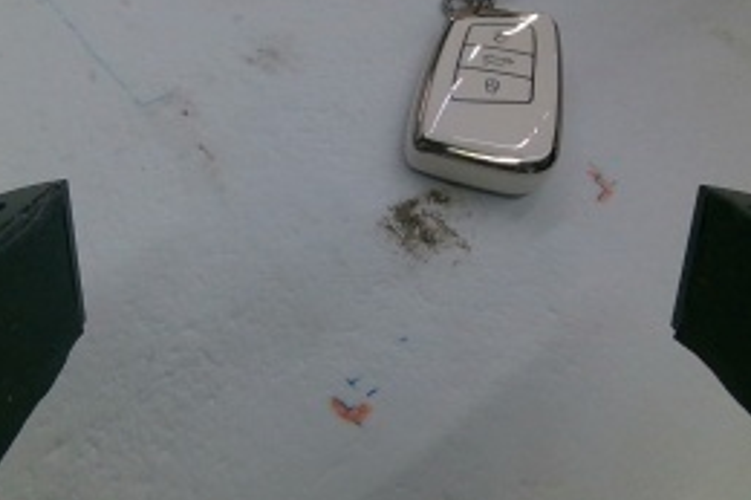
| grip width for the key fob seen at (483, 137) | 4 cm. |
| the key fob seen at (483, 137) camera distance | 17 cm. |
